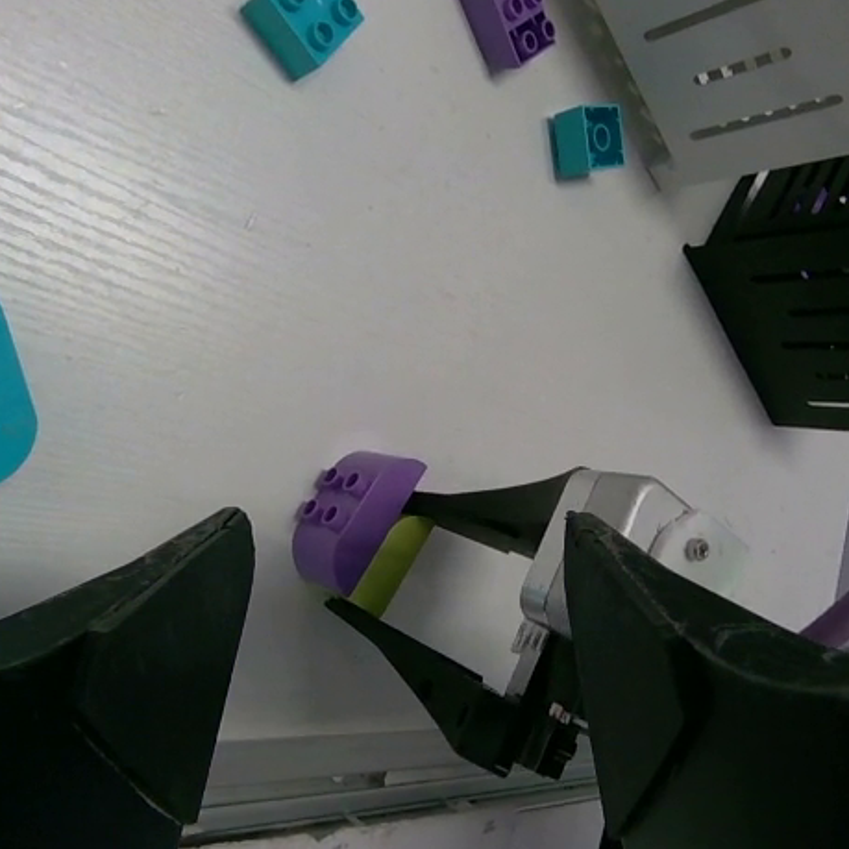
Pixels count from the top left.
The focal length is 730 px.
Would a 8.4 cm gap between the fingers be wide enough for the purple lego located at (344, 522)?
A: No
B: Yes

B: Yes

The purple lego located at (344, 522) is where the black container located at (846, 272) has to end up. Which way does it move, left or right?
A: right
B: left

B: left

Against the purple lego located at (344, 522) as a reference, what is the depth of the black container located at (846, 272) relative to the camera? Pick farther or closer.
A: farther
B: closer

A: farther

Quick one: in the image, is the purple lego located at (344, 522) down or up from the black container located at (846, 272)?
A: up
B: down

B: down

